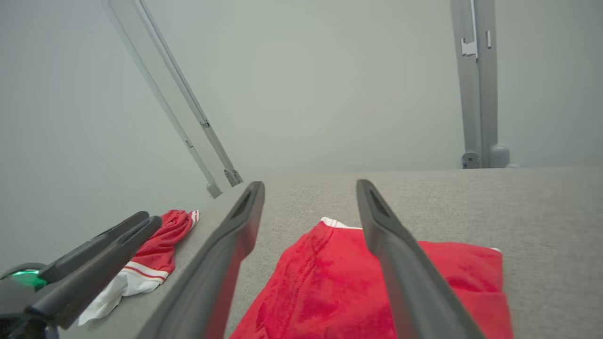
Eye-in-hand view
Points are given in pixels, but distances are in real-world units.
[request] For the log: distance between the spot at (237, 321) and the spot at (164, 231)?
[reply] Approximately 25.1cm
[request] Give me the depth of the spot at (237, 321).
[reply] Approximately 23.7cm
[request] Of the spot at (83, 197) and the spot at (499, 23), which has the smaller depth?
[reply] The spot at (499, 23)
[request] Give me the depth of the spot at (491, 52).
[reply] Approximately 46.2cm
